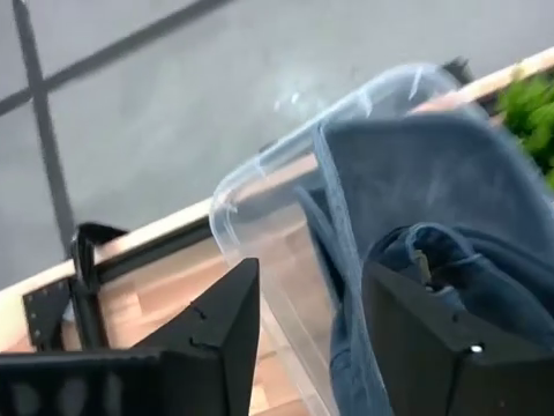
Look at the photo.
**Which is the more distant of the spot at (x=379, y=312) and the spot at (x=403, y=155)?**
The spot at (x=403, y=155)

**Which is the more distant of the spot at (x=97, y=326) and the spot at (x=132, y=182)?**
The spot at (x=132, y=182)

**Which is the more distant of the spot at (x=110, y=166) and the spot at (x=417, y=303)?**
The spot at (x=110, y=166)

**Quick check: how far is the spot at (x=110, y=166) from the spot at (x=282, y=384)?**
132.1 centimetres

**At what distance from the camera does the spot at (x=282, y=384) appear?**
36.9 centimetres

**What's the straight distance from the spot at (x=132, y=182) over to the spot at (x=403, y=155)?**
134.7 centimetres

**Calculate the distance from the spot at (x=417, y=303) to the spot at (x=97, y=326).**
42.1 centimetres

